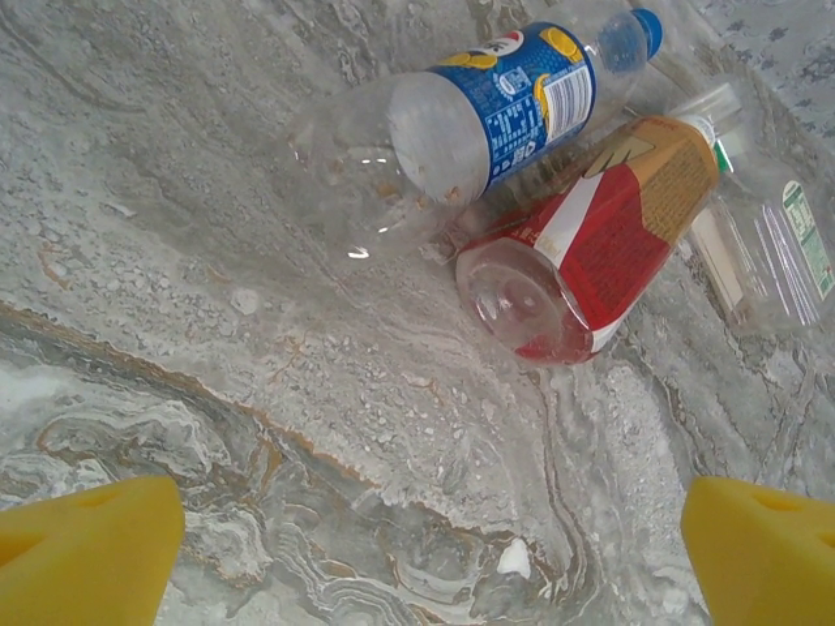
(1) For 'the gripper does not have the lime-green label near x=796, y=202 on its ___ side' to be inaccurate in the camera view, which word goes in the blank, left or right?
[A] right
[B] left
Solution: A
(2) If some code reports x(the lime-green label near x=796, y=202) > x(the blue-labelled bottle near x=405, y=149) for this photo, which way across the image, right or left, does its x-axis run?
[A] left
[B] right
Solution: B
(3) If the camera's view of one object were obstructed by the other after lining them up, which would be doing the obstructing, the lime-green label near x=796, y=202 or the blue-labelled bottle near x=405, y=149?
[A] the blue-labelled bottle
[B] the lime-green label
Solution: A
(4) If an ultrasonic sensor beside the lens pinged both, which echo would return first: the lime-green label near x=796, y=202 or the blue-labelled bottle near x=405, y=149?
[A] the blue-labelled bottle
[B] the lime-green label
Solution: A
